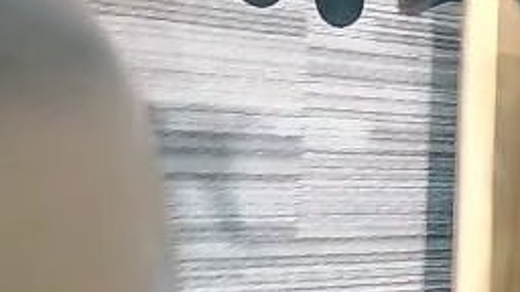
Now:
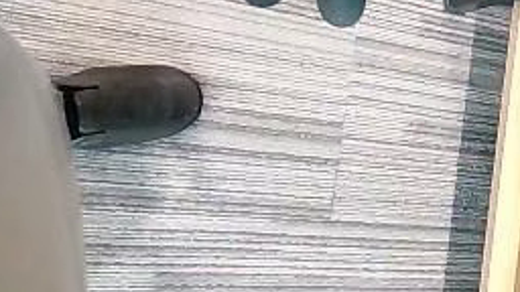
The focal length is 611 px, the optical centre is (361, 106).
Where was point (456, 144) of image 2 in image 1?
[423, 149]
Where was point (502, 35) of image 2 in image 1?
[457, 33]
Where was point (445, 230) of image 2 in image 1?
[417, 238]
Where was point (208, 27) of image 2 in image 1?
[150, 49]
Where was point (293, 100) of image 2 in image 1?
[247, 117]
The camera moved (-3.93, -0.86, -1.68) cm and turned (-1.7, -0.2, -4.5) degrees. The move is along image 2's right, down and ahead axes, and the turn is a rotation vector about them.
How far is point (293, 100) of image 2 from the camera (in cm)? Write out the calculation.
Match in image 1: (247, 117)
Lens distortion: small
Without the rotation = (247, 117) rotated by (1.7, 0.2, 4.5) degrees = (249, 90)
Shift in x = 249 - 293 = -44 px
Pixels from centre = 249 - 361 = -112 px
Depth = (focal length * move right - pixels from centre * move ahead) / shift = (611 * (-3.93) - (-112) * (-1.68)) / (-44) = (-2401.23 - 188.16) / (-44) = -2589.39 / (-44) = 58.8 cm
